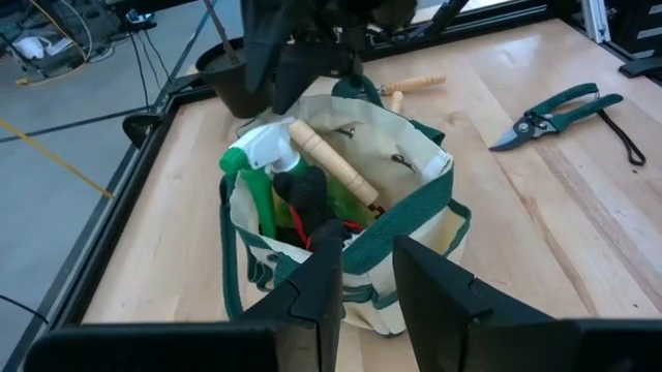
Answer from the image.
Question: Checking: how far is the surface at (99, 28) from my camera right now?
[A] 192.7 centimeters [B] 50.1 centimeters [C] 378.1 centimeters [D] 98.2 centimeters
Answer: [C]

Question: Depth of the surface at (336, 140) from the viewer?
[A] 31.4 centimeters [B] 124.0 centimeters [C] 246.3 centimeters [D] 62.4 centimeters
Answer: [A]

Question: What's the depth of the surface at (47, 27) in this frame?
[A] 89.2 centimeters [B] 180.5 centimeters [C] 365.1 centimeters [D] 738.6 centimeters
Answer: [C]

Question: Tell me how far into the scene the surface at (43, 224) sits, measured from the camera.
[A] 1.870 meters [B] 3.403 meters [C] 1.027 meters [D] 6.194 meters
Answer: [A]

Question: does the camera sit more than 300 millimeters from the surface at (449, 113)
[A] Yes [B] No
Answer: [A]

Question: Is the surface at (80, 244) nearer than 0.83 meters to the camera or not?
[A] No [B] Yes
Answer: [A]

